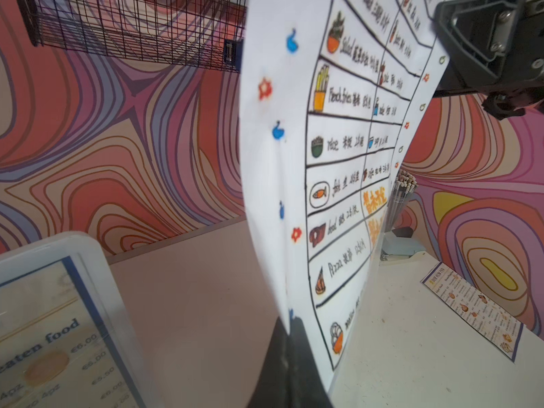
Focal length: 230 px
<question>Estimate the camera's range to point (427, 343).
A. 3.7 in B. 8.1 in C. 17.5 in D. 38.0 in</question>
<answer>C. 17.5 in</answer>
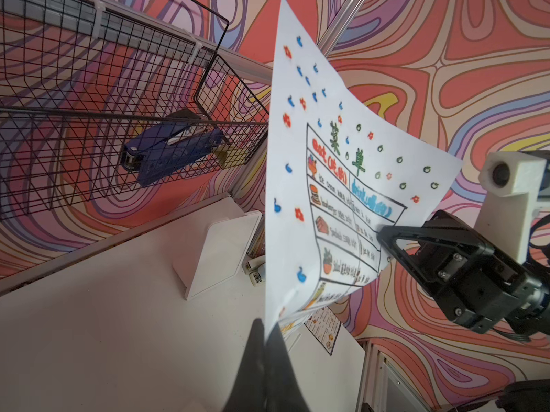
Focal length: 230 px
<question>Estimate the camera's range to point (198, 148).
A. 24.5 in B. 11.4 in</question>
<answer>B. 11.4 in</answer>
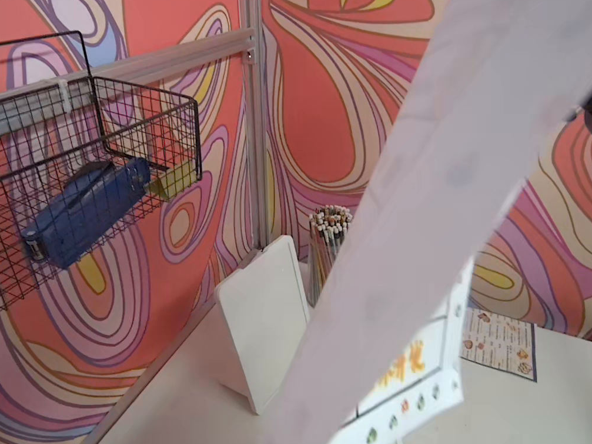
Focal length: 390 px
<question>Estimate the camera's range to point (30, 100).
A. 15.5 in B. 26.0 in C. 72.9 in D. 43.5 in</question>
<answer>A. 15.5 in</answer>
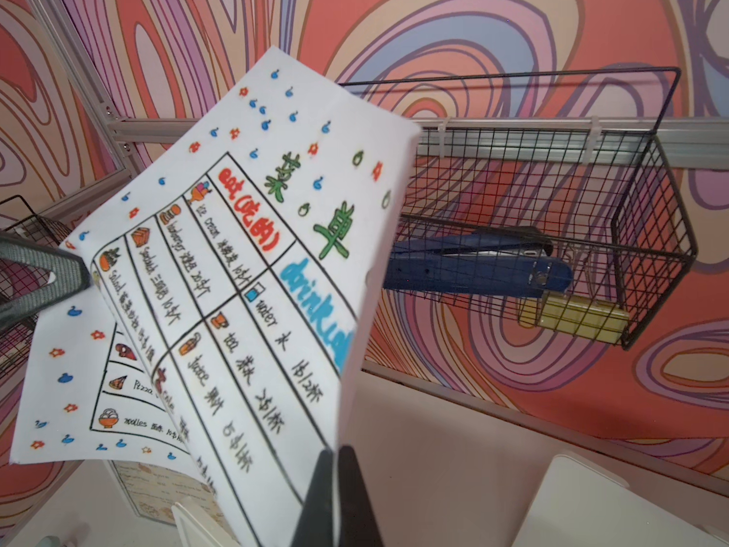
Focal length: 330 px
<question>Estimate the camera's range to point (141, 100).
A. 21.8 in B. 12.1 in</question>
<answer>A. 21.8 in</answer>
